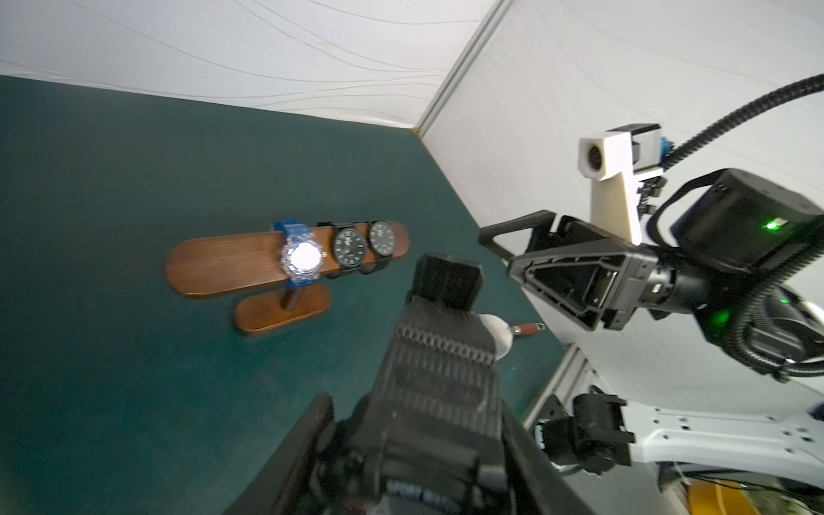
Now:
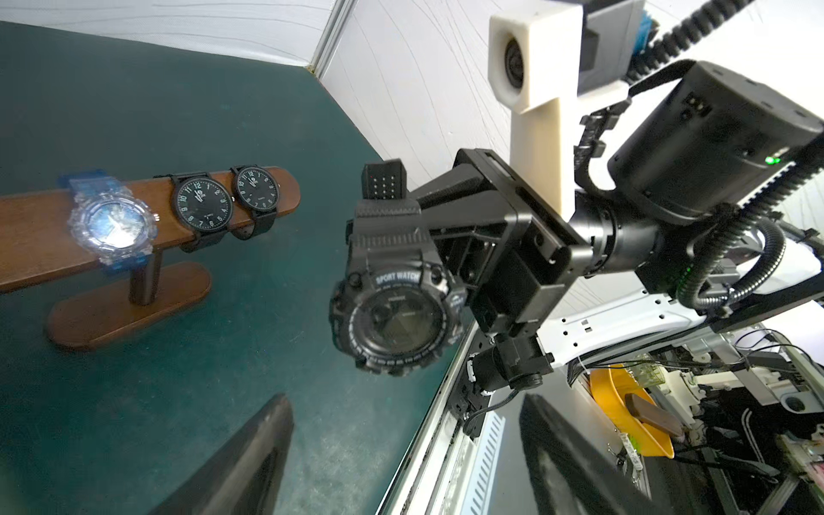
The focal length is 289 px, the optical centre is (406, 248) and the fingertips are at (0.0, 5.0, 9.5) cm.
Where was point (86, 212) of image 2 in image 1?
[291, 247]
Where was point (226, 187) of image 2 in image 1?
[364, 235]
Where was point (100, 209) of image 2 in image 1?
[298, 246]
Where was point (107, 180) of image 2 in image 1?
[302, 226]
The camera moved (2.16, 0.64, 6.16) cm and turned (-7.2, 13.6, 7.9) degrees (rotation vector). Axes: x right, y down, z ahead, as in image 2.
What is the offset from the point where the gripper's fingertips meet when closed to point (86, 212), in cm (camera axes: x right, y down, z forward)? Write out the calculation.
Same point in image 1: (291, 247)
Lens distortion: small
Without the rotation = (291, 247) rotated by (7.2, -13.6, -7.9) degrees = (199, 231)
Shift in x = 199 - 86 = 113 px
Pixels from centre = 199 - 406 = -207 px
Depth = (focal length * move right - pixels from centre * move ahead) / shift = (289 * 2.16 - (-207) * 6.16) / 113 = (624.24 - (-1275.12)) / 113 = 1899.36 / 113 = 16.8 cm
Right of the camera ≈ -18.7 cm
Down from the camera ≈ -1.9 cm
Offset = (right, down, depth) - fingertips = (-18.7, -1.9, 16.8) - (0.0, 5.0, 9.5) = (-18.7, -6.9, 7.3) cm
Between the fingers? no
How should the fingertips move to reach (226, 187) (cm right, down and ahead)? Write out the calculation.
Same point in image 1: (364, 235)
Lens distortion: small
Without the rotation = (364, 235) rotated by (7.2, -13.6, -7.9) degrees = (285, 207)
Shift in x = 285 - 226 = 59 px
Pixels from centre = 285 - 406 = -121 px
Depth = (focal length * move right - pixels from centre * move ahead) / shift = (289 * 2.16 - (-121) * 6.16) / 59 = (624.24 - (-745.36)) / 59 = 1369.6 / 59 = 23.2 cm
Right of the camera ≈ -14.5 cm
Down from the camera ≈ -4.6 cm
Offset = (right, down, depth) - fingertips = (-14.5, -4.6, 23.2) - (0.0, 5.0, 9.5) = (-14.5, -9.6, 13.7) cm
Between the fingers? no
